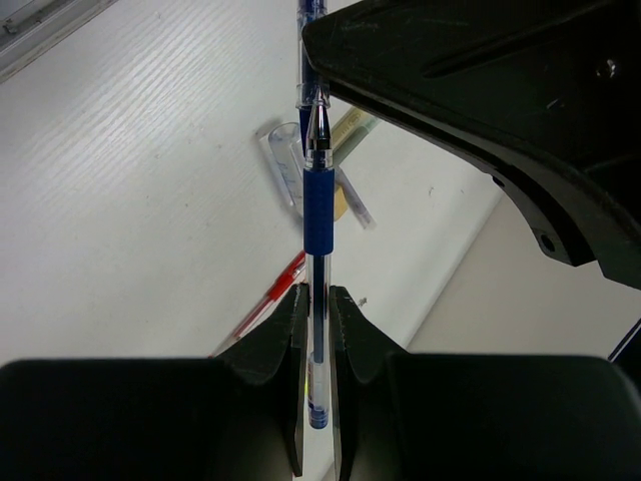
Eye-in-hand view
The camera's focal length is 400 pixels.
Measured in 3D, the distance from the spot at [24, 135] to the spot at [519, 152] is 22 centimeters.
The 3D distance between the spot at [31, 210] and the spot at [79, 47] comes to 9 centimeters.
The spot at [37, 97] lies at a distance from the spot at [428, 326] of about 72 centimeters.
